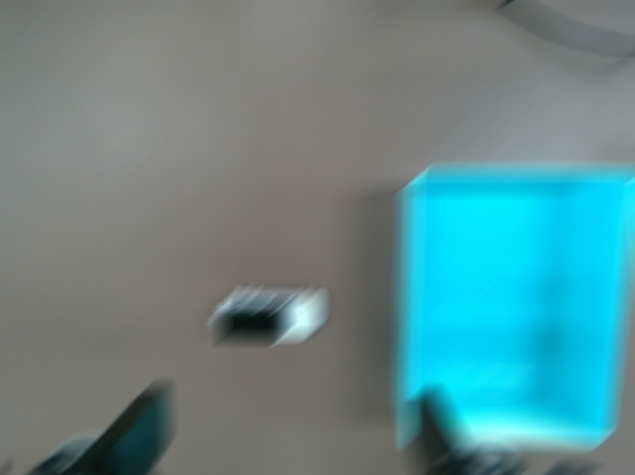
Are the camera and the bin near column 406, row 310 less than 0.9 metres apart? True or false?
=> True.
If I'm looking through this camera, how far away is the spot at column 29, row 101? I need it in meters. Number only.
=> 0.541
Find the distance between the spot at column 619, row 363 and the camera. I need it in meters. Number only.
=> 0.574
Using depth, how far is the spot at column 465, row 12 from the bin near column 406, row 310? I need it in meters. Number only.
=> 0.378
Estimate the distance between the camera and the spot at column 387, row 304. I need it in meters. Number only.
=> 0.571
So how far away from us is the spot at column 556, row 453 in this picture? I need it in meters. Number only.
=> 0.596
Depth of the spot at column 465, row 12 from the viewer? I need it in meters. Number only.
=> 0.522
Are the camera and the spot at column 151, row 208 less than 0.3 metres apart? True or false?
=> False.
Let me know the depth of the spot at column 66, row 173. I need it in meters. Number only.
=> 0.552
